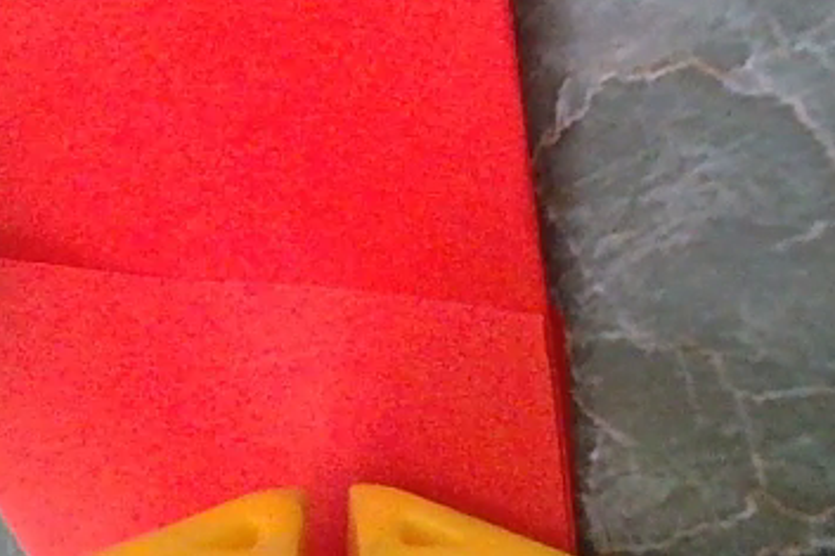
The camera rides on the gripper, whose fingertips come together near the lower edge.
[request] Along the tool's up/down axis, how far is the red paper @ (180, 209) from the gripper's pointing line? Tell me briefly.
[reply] 1.1 in up relative to the gripper axis.
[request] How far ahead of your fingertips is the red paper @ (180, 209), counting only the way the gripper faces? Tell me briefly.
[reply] 0.7 in.
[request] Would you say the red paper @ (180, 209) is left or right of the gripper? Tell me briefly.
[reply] I'm going with left.
